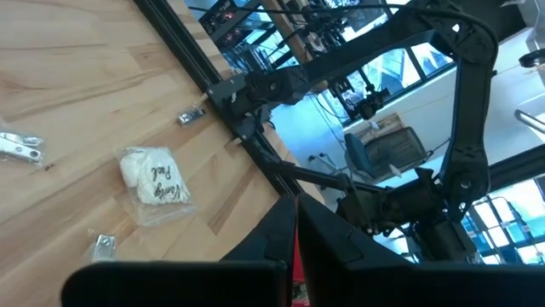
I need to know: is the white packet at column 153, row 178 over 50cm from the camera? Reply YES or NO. NO
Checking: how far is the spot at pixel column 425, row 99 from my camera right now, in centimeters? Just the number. 377.8
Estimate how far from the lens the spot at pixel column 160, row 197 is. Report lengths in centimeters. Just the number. 33.0
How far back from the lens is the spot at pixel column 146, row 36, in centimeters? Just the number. 48.4
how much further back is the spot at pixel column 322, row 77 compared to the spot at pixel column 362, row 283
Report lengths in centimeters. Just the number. 43.5
